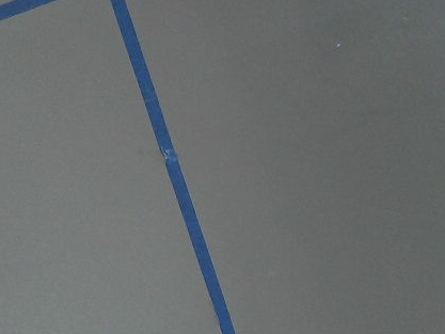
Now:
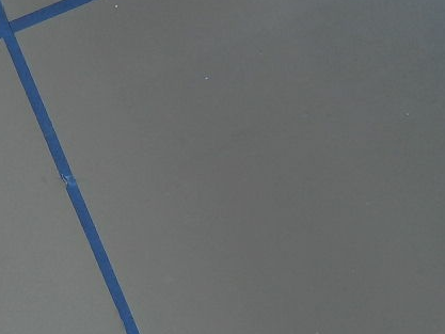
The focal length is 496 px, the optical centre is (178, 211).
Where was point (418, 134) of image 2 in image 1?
out of view
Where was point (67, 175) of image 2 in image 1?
[168, 149]
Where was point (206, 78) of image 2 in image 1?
[338, 45]
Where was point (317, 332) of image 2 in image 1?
out of view
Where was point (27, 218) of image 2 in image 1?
[119, 194]
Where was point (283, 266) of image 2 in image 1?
[403, 268]
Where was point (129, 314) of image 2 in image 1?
[225, 307]
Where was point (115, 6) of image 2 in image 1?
out of view
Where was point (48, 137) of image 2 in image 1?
[149, 103]
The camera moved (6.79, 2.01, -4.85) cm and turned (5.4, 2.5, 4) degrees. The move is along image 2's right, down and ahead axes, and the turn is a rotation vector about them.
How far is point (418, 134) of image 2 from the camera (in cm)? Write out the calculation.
Same point in image 1: out of view, so can't triangulate
Estimated depth ≈ 42.3 cm
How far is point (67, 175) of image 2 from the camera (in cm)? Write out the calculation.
Same point in image 1: (168, 149)
Lens distortion: small
Without the rotation = (168, 149) rotated by (-5.4, -2.5, -4) degrees = (144, 198)
Shift in x = 144 - 67 = 77 px
Pixels from centre = 144 - 178 = -34 px
Depth = (focal length · move right - pixels from centre · move ahead) / shift = (496 · 6.79 - (-34) · (-4.85)) / 77 = (3367.84 - 164.9) / 77 = 3202.94 / 77 = 41.6 cm
